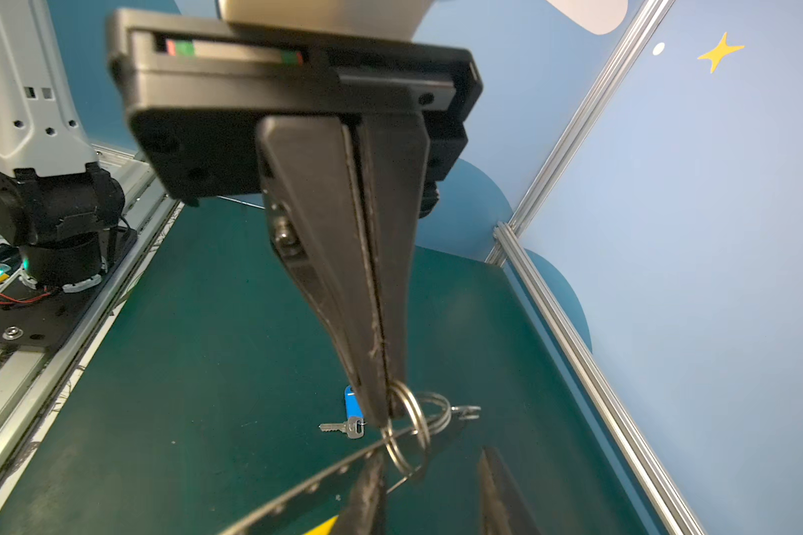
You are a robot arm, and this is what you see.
Q: Looking down from my wrist, is the keys @ column 349, row 422 off to my left? Reply YES or NO.
A: YES
Q: Give the along-axis distance from the fingertip plane to the keys @ column 349, row 422. (in mm)
A: around 239 mm
